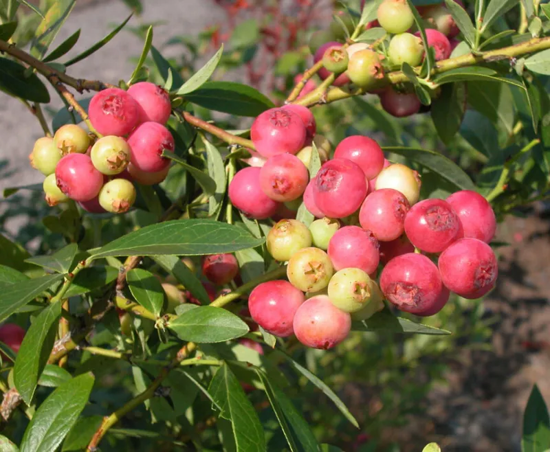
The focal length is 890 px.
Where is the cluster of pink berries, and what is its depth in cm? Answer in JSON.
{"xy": [355, 233], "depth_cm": 18.0}
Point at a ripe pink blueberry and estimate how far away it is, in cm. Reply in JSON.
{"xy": [412, 283], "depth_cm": 17.9}
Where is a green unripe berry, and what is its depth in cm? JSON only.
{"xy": [287, 239], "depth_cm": 18.7}
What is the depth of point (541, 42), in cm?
20.0
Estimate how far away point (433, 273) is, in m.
0.182
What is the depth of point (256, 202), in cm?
19.7
